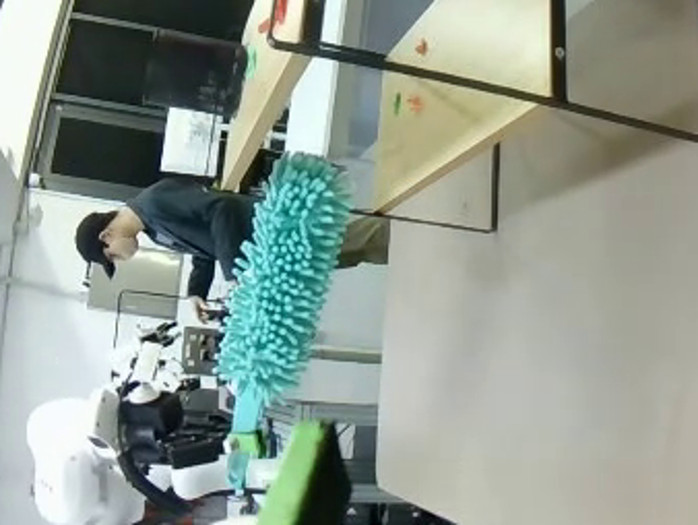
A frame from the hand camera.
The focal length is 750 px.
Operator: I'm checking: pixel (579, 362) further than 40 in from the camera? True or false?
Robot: False
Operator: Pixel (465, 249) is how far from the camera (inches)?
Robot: 38.8
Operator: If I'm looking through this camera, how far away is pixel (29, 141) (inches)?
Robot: 183.9
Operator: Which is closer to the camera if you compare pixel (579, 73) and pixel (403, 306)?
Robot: pixel (579, 73)
